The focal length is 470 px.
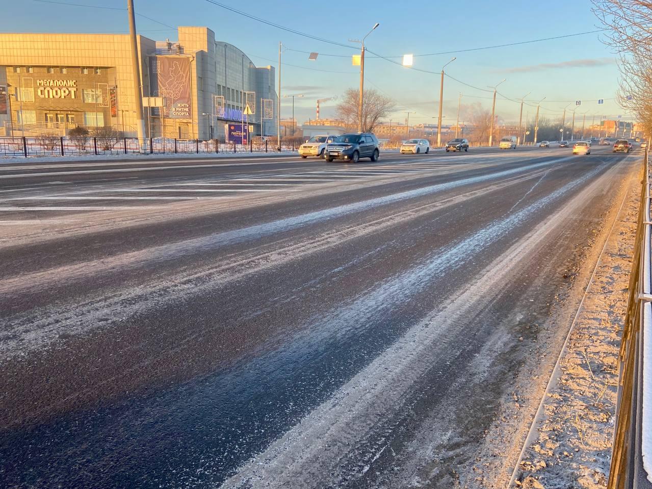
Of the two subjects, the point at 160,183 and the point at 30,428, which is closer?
the point at 30,428

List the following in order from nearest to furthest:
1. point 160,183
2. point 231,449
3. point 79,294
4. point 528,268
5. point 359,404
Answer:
1. point 231,449
2. point 359,404
3. point 79,294
4. point 528,268
5. point 160,183

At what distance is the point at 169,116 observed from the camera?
75.0 metres

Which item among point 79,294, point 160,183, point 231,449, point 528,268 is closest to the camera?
point 231,449

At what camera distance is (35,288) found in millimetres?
4552

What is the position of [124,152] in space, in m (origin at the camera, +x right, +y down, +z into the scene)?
(-13.98, -6.41, 32.79)

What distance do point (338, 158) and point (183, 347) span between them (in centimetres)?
2454

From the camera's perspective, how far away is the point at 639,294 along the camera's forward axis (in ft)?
7.14

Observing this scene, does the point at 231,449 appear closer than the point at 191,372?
Yes

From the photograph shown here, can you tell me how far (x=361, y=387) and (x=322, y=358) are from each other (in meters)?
0.47

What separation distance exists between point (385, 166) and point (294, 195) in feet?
42.4

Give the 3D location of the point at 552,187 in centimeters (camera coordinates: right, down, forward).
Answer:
(738, -184, 1535)

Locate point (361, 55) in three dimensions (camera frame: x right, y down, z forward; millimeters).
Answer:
(3183, -16863, 42091)

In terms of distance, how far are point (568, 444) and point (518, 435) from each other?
9.4 inches

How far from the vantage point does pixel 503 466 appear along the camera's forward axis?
7.43 feet

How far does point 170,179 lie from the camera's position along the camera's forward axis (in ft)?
51.3

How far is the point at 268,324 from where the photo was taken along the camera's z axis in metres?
3.90

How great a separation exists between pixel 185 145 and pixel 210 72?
4144 cm

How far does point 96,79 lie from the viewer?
76.6 meters

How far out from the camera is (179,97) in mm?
74950

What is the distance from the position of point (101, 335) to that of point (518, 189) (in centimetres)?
1352

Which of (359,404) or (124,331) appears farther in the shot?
(124,331)

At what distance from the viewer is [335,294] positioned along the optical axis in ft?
15.3
